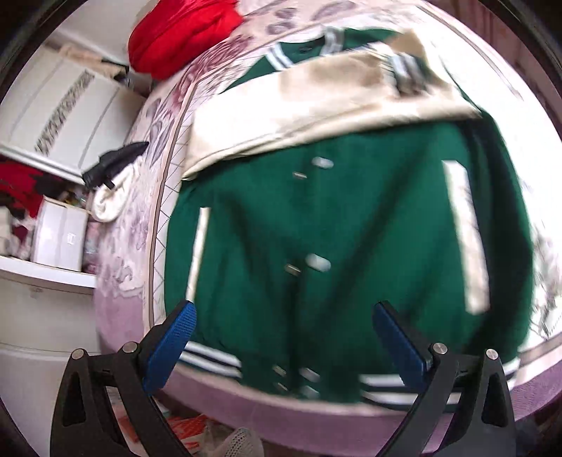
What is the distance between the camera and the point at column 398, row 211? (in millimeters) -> 182
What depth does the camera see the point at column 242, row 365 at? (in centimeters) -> 22.1
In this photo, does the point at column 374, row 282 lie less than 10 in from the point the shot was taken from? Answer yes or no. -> Yes.
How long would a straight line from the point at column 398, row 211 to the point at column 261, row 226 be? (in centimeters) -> 15.3
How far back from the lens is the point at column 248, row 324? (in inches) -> 9.0
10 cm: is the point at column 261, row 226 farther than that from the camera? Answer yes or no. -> Yes.
